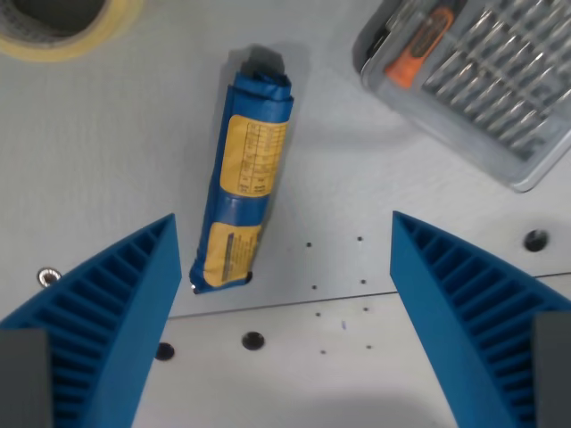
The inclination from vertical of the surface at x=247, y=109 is 69 degrees.
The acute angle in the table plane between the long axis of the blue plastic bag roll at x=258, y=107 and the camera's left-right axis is 76 degrees.
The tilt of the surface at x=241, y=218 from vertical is 78 degrees.
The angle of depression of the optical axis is 63 degrees.
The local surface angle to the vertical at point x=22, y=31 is 0 degrees.
